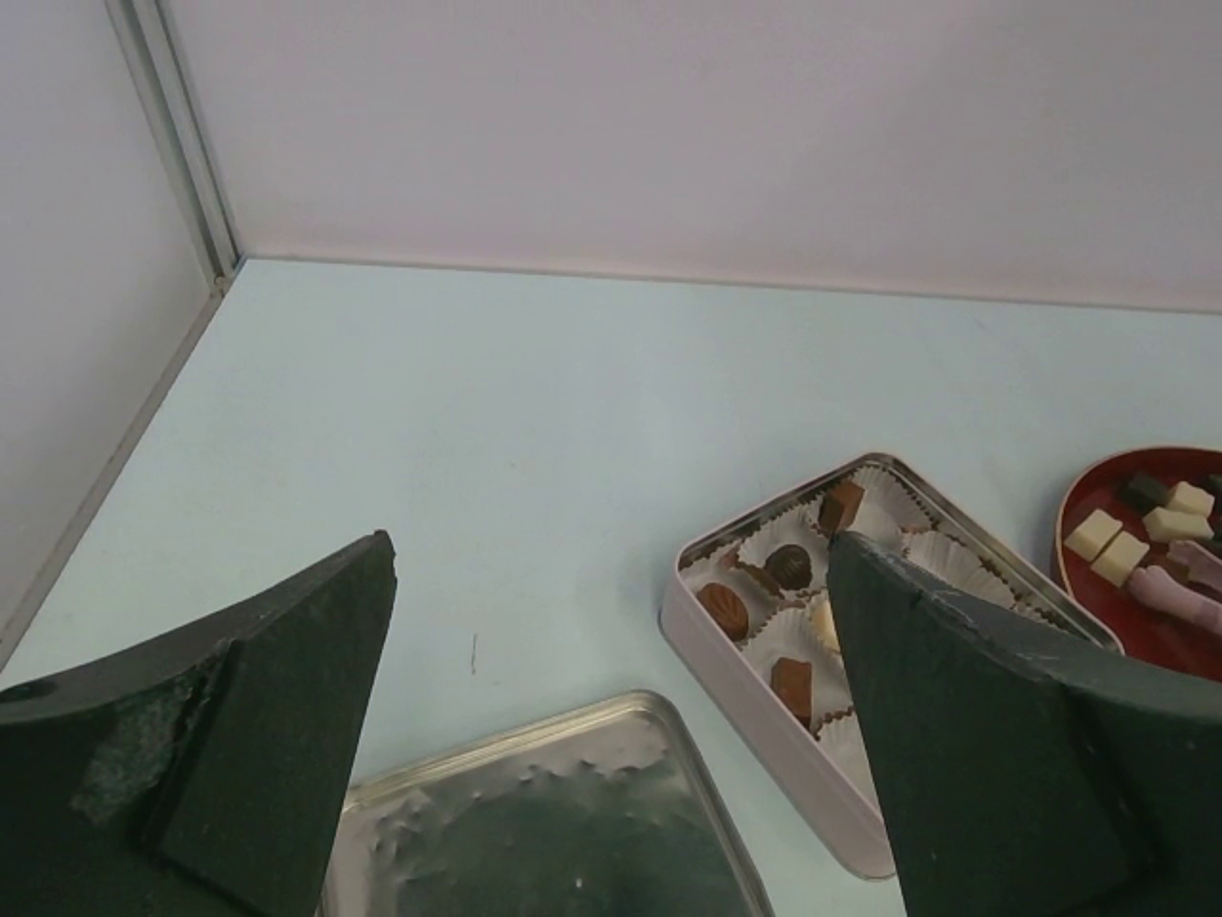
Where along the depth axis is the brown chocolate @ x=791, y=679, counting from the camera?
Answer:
397 mm
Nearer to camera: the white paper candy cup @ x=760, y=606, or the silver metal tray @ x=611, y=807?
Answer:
the silver metal tray
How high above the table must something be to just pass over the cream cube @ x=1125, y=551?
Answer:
21 mm
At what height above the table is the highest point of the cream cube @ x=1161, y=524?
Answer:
22 mm
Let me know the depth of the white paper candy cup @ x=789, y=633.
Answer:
414 mm
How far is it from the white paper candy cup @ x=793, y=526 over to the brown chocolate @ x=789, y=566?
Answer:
27 mm
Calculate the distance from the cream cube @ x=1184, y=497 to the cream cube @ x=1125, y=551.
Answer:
83 mm
